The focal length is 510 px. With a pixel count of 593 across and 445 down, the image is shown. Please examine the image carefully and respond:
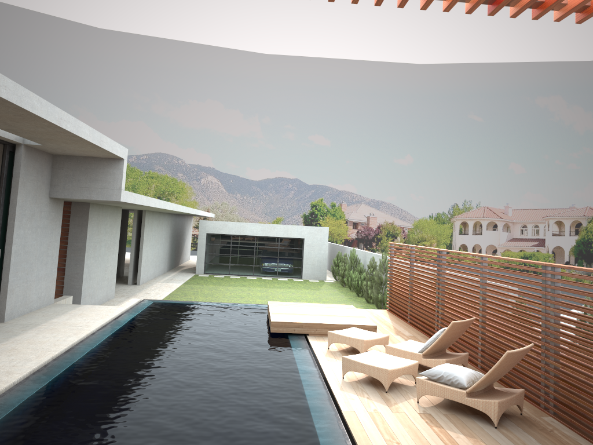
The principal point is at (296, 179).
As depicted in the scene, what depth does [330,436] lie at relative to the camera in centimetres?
500

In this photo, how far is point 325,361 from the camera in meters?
7.76

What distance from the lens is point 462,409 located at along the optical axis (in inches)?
235

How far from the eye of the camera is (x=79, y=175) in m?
11.0

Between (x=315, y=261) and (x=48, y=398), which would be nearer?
(x=48, y=398)

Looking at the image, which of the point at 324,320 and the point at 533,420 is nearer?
the point at 533,420

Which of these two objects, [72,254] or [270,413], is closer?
[270,413]

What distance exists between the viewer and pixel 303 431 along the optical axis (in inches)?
200

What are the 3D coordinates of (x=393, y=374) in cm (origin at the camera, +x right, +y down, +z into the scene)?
(123, 247, 650)

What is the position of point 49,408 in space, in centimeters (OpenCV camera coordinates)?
(-257, 238, 532)

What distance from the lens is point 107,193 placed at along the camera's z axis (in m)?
11.0

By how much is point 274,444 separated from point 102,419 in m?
1.78

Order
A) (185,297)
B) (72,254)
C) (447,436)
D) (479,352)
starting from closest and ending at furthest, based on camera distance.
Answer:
(447,436) → (479,352) → (72,254) → (185,297)

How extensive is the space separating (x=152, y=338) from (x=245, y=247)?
59.6 ft

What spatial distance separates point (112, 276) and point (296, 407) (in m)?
12.0

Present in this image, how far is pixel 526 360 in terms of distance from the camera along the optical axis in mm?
6617

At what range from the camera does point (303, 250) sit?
1063 inches

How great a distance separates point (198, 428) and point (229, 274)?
21.9 m

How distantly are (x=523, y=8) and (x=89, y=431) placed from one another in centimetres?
499

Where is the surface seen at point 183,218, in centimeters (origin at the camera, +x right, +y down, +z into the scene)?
(-695, 242, 3159)

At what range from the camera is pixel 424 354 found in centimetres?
738

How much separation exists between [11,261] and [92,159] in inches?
105

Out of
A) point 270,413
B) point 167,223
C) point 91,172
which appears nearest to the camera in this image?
point 270,413
